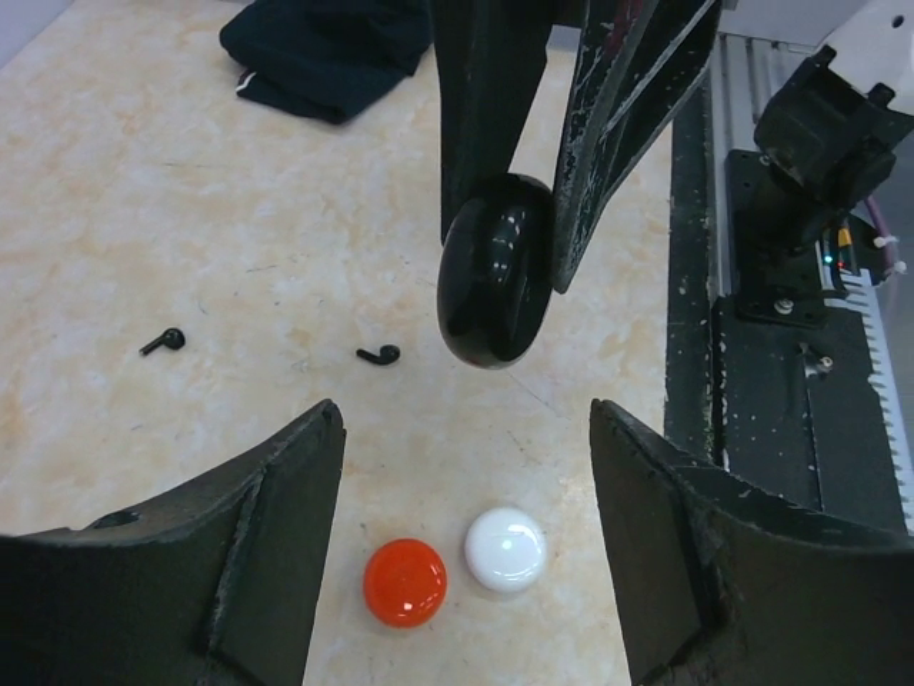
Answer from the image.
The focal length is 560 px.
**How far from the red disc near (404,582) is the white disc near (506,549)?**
About 6.2 centimetres.

